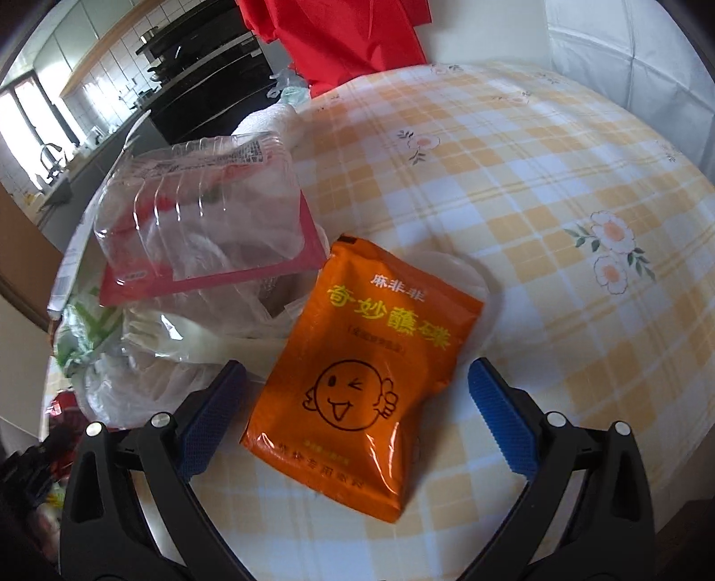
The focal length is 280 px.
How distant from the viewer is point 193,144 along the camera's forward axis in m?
0.144

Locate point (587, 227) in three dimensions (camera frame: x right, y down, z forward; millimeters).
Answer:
(150, -38, 131)

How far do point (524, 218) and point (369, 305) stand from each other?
117 mm

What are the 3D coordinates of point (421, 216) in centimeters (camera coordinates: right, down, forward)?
(4.2, -4.6, 17.4)

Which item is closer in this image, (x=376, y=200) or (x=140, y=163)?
(x=140, y=163)

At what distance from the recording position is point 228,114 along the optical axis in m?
1.447

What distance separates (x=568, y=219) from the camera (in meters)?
0.138

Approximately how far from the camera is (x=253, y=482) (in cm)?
11.1

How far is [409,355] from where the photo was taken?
10.6cm

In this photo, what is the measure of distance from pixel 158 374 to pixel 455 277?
0.516 ft

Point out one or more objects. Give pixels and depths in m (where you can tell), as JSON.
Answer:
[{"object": "orange snack packet", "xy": [371, 358], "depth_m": 0.112}, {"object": "clear plastic clamshell", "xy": [201, 210]}]

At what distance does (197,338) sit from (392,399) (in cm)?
9.3

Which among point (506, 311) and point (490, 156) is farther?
point (490, 156)

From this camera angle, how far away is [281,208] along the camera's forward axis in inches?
5.64

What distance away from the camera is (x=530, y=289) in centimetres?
12.5

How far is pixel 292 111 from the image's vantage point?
0.273 m

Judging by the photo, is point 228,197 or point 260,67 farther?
point 260,67

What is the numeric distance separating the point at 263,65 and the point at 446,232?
184.8cm
